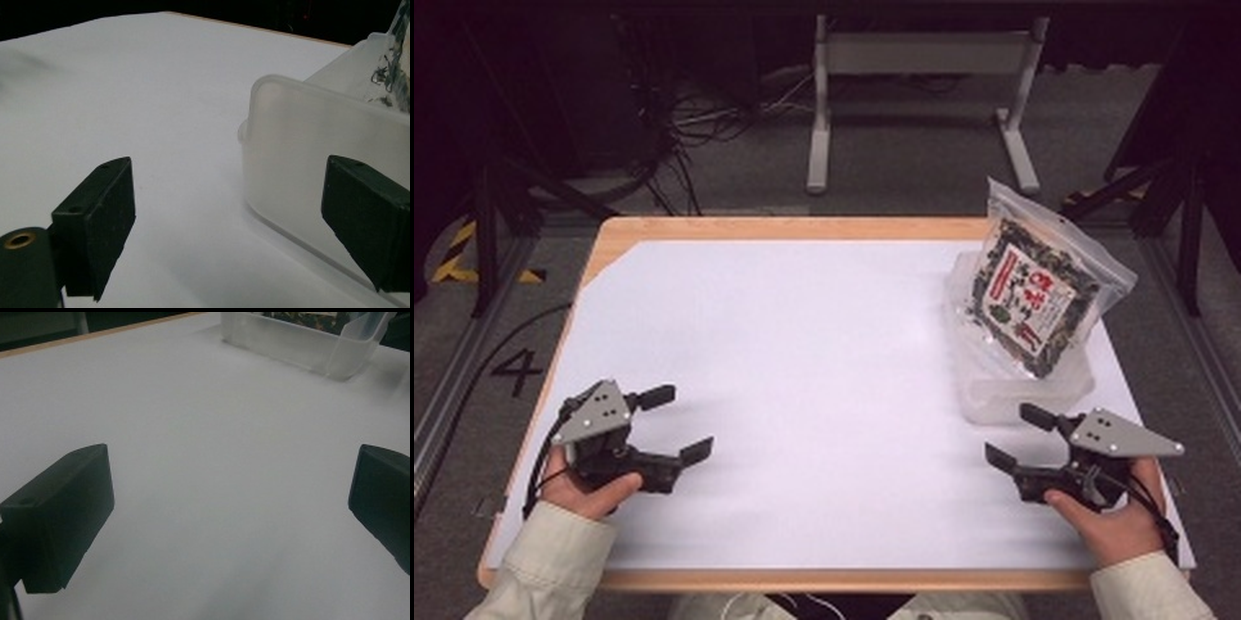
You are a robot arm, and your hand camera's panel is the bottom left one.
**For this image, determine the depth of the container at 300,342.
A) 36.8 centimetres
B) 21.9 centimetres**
A

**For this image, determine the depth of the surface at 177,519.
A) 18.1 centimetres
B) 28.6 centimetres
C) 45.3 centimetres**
A

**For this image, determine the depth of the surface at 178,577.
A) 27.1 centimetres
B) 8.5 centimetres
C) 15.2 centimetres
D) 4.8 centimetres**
C

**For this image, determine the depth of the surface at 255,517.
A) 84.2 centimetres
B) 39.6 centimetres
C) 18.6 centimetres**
C

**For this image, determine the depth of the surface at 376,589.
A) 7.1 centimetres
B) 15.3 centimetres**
B

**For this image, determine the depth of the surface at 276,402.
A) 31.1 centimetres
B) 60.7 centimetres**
A

